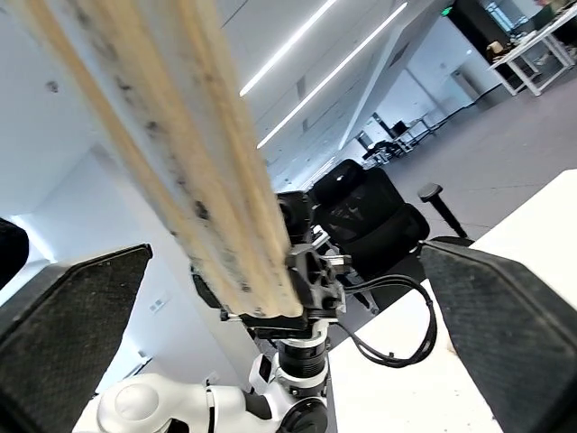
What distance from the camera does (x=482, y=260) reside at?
0.066 m

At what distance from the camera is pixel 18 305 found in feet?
0.176

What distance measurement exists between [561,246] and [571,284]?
0.101 meters

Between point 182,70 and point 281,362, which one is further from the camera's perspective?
point 281,362

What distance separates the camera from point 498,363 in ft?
0.198

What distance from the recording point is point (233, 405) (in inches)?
11.83

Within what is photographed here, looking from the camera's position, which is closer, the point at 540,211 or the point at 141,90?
the point at 141,90

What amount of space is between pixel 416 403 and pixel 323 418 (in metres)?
0.190

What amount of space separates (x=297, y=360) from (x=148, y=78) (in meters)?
0.290

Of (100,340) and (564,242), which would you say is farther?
(564,242)

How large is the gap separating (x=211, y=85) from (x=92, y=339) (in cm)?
7.9

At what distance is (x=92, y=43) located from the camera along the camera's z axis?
0.235ft

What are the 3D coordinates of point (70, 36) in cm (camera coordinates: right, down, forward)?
(-5.6, -5.2, 7.1)

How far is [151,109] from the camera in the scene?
8.5cm

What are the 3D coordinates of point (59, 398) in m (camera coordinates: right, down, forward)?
(-0.046, 0.034, 0.055)

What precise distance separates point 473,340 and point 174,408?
29.1cm

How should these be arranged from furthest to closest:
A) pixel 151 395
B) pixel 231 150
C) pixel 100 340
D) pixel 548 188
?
pixel 548 188 → pixel 151 395 → pixel 231 150 → pixel 100 340

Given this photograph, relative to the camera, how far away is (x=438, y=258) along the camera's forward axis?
83 mm

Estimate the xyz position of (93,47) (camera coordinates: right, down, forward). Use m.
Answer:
(-0.051, -0.050, 0.073)

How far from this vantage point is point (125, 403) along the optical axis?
0.806 feet

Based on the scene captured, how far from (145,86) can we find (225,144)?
0.095 ft

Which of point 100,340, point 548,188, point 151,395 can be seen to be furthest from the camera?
point 548,188

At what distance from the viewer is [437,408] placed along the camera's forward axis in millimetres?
390
